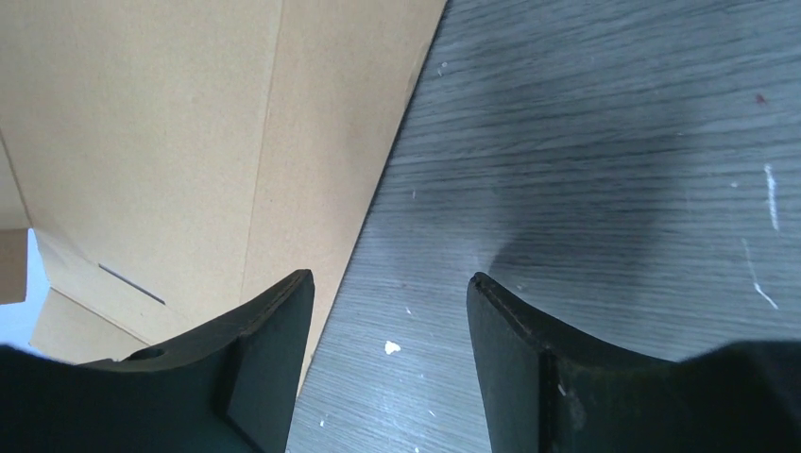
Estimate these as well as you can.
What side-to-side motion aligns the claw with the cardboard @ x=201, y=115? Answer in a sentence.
To be in line with the cardboard @ x=201, y=115, the fingertips should slide 97 mm to the left.
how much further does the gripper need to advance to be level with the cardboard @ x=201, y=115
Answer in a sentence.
Counting only the direction the gripper points, the cardboard @ x=201, y=115 is ahead of the jaw tips by 98 mm.
